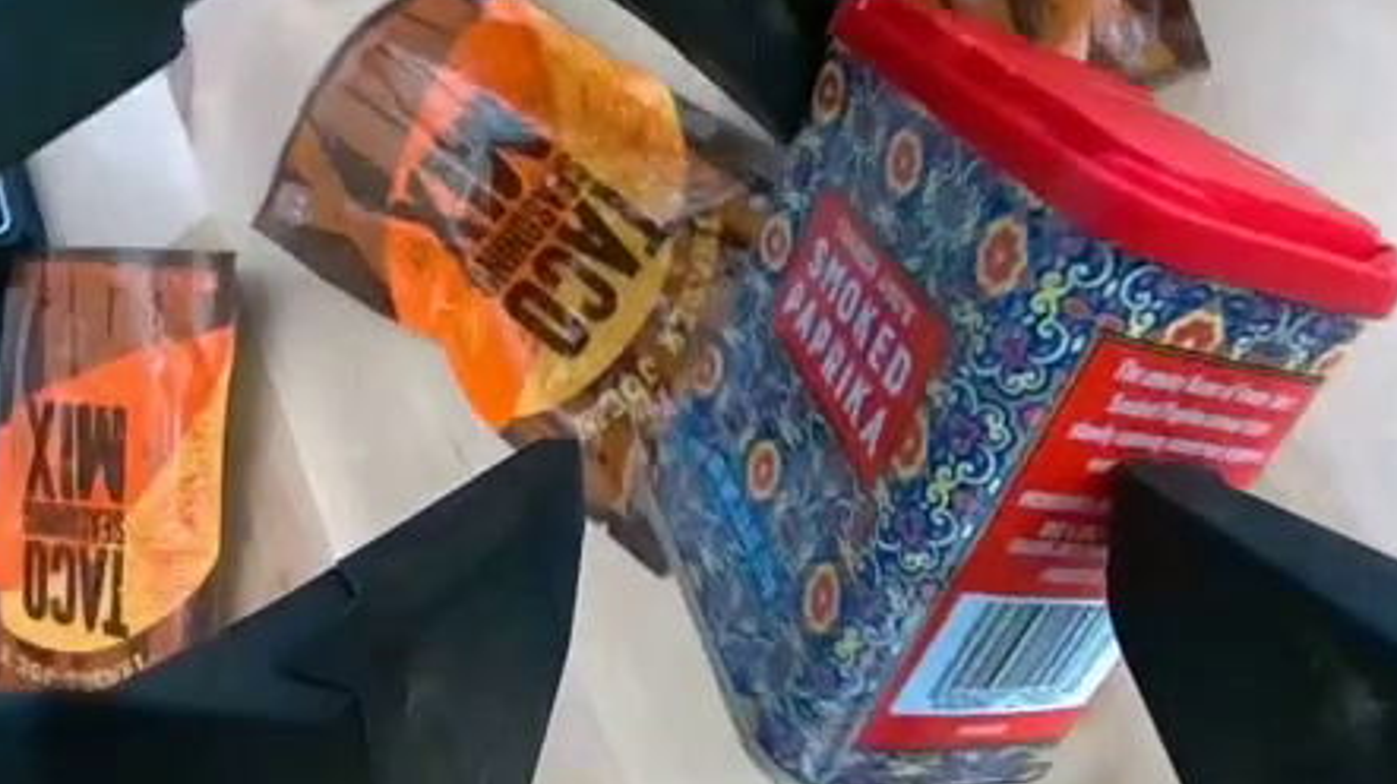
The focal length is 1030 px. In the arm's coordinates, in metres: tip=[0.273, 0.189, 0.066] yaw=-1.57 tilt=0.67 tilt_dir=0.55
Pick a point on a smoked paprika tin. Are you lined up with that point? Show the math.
Smoked paprika tin: pixel (997, 415)
Where the gripper would land if lowered vertically: (845, 479)
Error right in the image: about 0.018 m
Error up in the image: about 0.006 m
Image right, in the arm's axes = (cos(yaw), sin(yaw)) = (cos(-1.57), sin(-1.57)) = (0.001, -1.000)
Image up, in the arm's axes = (-sin(yaw), cos(yaw)) = (1.000, 0.001)
Move = error right * image right + error up * image up = 0.018 * (0.001, -1.000) + 0.006 * (1.000, 0.001) = (0.006, -0.018) m
New position = tip + move = (0.273, 0.189) + (0.006, -0.018) = (0.279, 0.171) m
Length of the move = sqrt(0.006^2 + (-0.018)^2) = 0.019 m
Lined up (within 0.02 m)? 0.019 < 0.02, so yes
